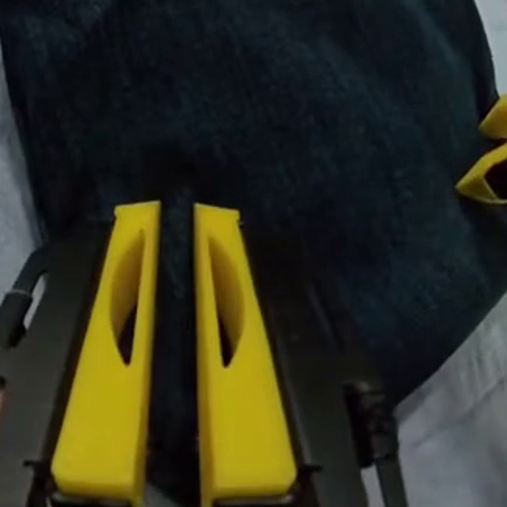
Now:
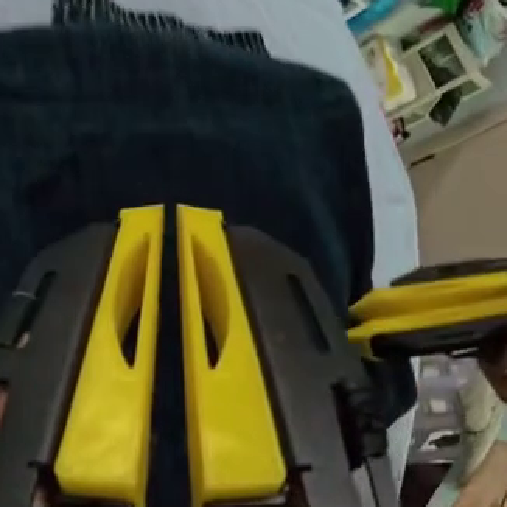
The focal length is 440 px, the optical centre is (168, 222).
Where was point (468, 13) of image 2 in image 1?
out of view
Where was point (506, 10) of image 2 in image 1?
out of view
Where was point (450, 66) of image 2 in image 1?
out of view
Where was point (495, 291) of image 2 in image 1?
out of view
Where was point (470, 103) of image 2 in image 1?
out of view
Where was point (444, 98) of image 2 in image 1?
out of view
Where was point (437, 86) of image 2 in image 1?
out of view
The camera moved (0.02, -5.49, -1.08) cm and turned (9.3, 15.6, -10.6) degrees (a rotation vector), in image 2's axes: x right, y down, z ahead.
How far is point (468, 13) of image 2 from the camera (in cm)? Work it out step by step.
In image 1: out of view, so can't triangulate
Depth by eye ≈ 140.1 cm
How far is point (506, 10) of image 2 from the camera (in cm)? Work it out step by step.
In image 1: out of view, so can't triangulate
Depth by eye ≈ 133.1 cm
